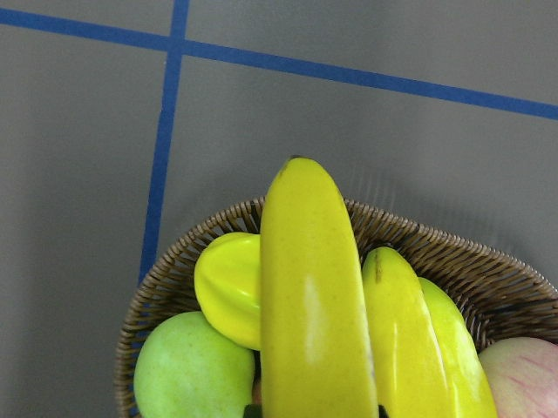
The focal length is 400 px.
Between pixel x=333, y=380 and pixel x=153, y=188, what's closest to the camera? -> pixel x=333, y=380
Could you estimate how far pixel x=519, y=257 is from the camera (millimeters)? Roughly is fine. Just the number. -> 300
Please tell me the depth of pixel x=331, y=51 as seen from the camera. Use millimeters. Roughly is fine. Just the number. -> 280
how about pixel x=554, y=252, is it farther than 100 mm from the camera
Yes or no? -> Yes
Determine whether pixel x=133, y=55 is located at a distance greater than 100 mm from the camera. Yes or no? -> Yes
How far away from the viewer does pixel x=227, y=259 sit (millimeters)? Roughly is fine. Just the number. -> 221
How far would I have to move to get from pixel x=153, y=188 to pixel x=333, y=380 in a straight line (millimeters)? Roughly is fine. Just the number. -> 201
